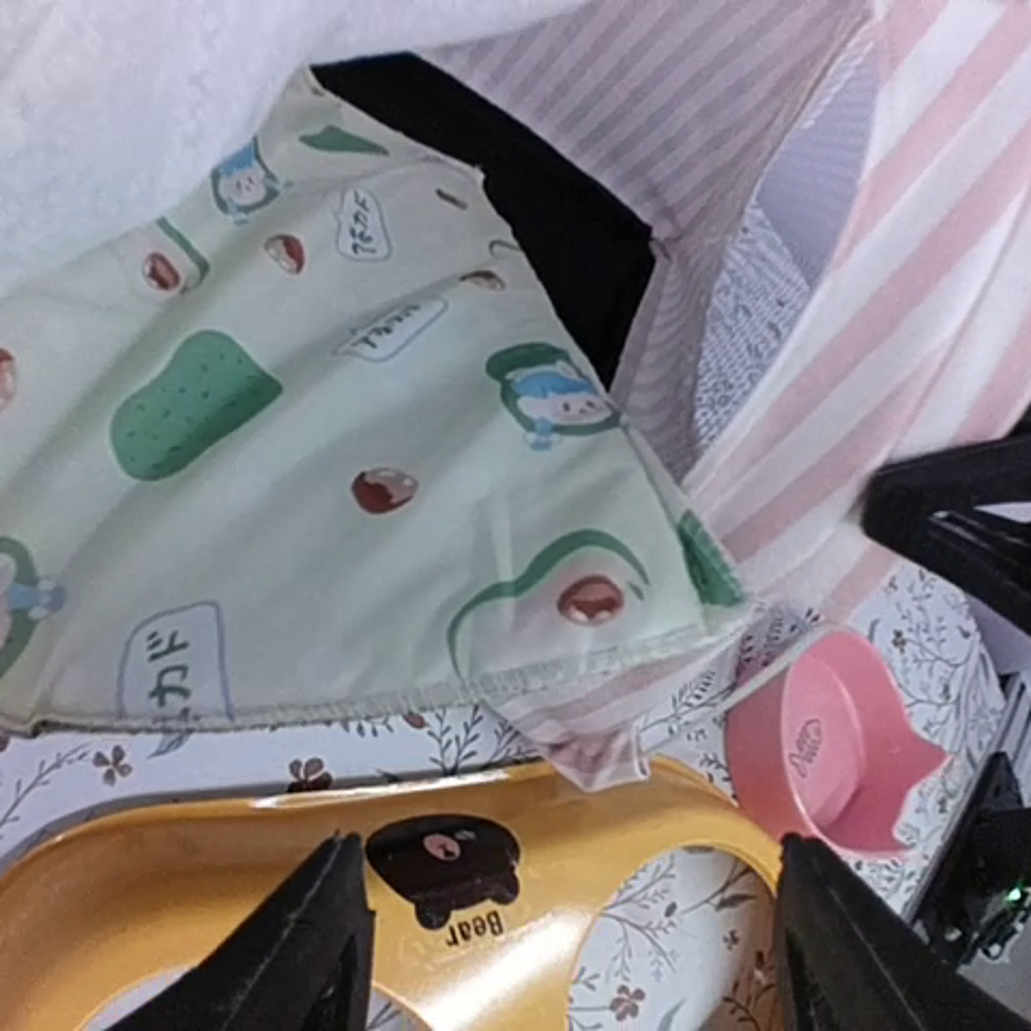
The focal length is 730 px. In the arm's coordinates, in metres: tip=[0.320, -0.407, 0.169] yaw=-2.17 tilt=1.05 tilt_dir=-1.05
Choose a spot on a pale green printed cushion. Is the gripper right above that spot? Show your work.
Pale green printed cushion: pixel (288, 460)
Where the gripper would land: (282, 839)
Gap right in the image ≈ -0.033 m
Gap up in the image ≈ 0.087 m
Image right, in the arm's axes = (cos(yaw), sin(yaw)) = (cos(-2.17), sin(-2.17)) = (-0.564, -0.826)
Image up, in the arm's axes = (-sin(yaw), cos(yaw)) = (0.826, -0.564)
Move = gap right × image right + gap up × image up = -0.033 × (-0.564, -0.826) + 0.087 × (0.826, -0.564) = (0.090, -0.022) m
New position = tip + move = (0.320, -0.407) + (0.090, -0.022) = (0.410, -0.429) m
Distance to move = √(0.090² + (-0.022)²) = 0.093 m
Lined up (within 0.02 m)? 0.093 ≥ 0.02, so no
